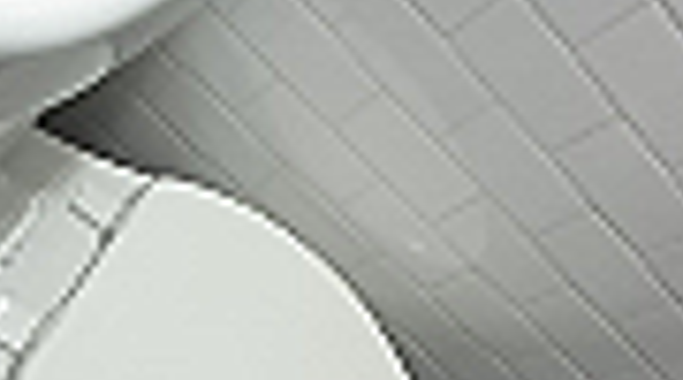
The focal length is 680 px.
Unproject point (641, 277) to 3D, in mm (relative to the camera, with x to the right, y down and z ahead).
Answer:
(319, 93, 713)

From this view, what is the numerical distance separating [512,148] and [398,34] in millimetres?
156

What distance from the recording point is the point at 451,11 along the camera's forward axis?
0.601 meters

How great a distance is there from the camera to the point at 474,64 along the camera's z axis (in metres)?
0.625

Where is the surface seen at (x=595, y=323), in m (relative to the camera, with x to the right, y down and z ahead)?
(0.295, 0.154, 0.775)

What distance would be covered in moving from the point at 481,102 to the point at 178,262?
0.328 meters

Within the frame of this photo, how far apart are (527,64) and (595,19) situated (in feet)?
0.223

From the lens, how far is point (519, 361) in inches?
33.77

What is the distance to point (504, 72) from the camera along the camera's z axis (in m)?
0.621

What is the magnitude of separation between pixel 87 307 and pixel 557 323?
526 millimetres

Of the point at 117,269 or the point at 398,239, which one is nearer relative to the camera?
the point at 117,269

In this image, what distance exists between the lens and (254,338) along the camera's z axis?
67.3 centimetres

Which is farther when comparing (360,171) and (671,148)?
(360,171)

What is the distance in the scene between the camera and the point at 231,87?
2.389 ft

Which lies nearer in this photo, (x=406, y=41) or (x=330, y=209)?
(x=406, y=41)

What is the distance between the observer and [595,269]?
0.727m

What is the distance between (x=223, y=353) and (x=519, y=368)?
0.419 meters

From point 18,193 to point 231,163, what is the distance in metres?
0.246

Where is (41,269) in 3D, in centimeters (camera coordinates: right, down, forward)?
(-26.2, 7.0, 59.0)

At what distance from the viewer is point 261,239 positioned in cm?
74.3

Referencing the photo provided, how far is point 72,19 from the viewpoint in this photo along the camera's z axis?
0.723 feet
